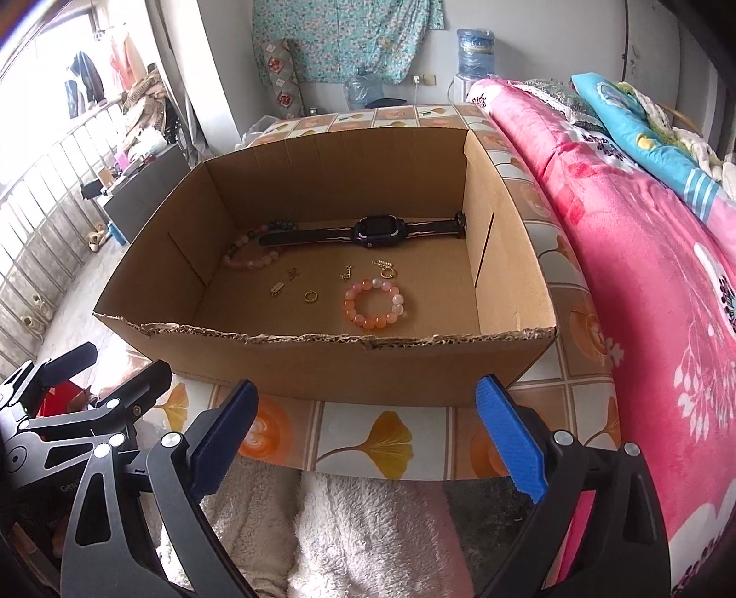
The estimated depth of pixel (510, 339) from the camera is 10.1 centimeters.
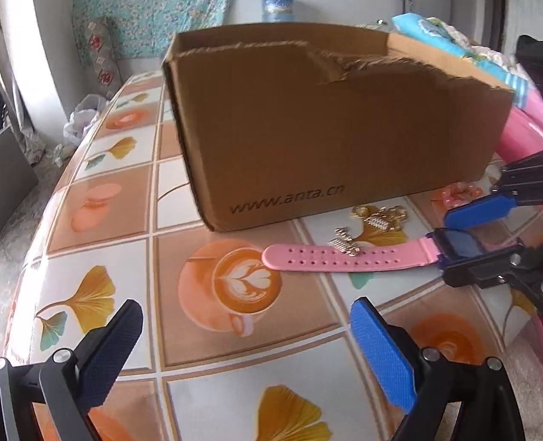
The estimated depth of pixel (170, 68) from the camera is 9.1 centimeters.
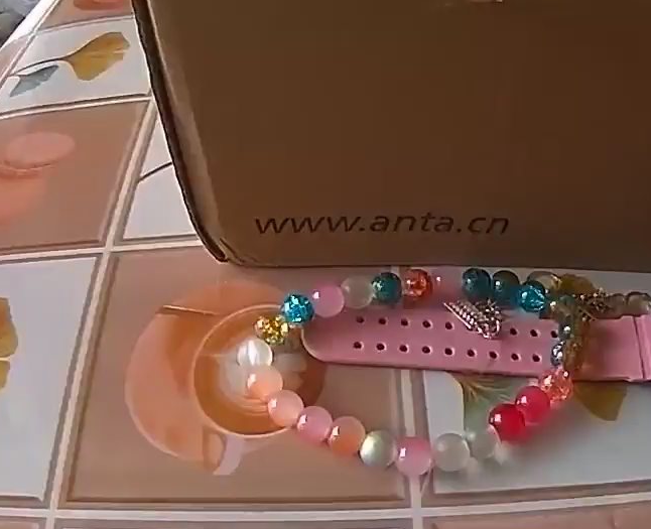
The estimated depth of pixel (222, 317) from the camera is 19.6 centimeters.
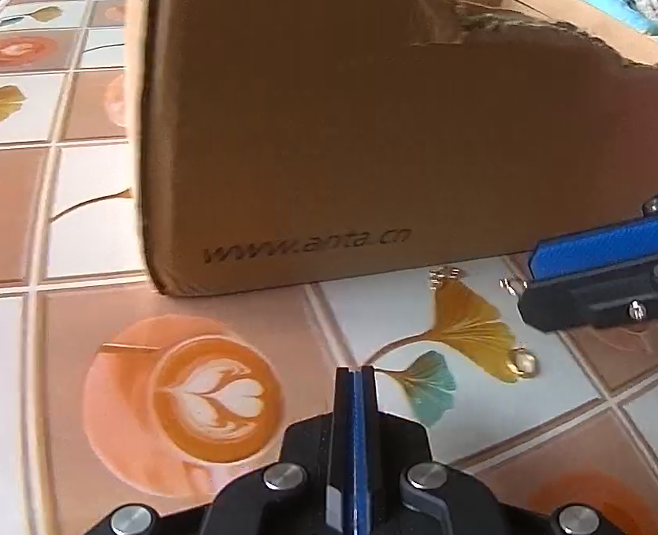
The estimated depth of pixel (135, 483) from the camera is 11.4 centimeters.
